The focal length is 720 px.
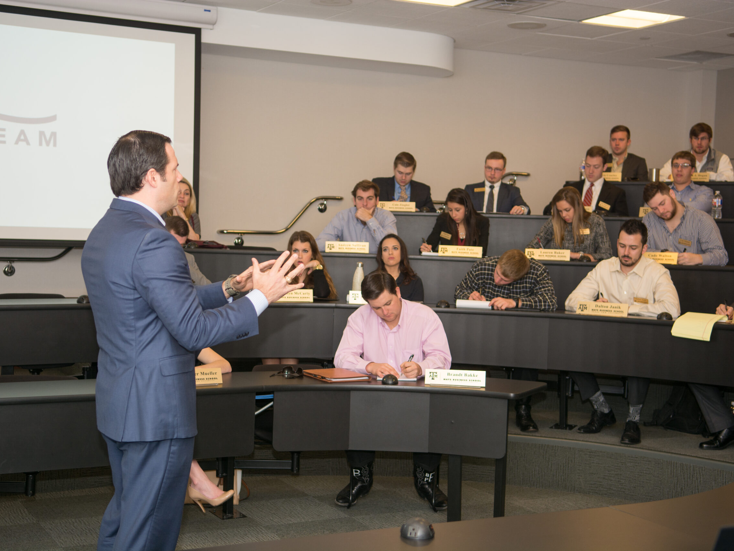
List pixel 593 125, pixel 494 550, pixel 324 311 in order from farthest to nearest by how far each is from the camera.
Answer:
pixel 593 125 → pixel 324 311 → pixel 494 550

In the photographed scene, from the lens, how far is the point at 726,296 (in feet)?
14.6

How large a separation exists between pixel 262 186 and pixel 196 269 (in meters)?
2.85

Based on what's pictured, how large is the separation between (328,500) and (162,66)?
3998mm

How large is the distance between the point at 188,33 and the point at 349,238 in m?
2.25

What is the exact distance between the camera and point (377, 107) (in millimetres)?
7329

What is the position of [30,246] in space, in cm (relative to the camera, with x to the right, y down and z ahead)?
(-265, -23, 564)

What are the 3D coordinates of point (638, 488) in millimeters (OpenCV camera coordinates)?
(1438, 1127, 3809)

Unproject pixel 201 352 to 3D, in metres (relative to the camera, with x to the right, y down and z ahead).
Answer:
(-0.78, 0.36, 3.37)

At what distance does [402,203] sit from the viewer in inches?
228

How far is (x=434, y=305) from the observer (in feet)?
14.0

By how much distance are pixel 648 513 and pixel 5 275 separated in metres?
5.49

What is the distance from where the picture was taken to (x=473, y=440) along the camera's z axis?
9.97ft

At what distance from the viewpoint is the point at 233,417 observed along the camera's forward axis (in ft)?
9.98

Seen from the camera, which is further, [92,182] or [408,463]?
[92,182]

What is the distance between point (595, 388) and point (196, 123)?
388 centimetres

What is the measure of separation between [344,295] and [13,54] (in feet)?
10.4

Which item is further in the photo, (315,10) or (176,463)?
(315,10)

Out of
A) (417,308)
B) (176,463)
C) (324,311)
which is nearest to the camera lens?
(176,463)

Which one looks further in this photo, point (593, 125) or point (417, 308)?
point (593, 125)

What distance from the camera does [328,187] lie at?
718 centimetres

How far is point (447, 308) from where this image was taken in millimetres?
4234

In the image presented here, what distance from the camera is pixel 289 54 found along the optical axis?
6.61m
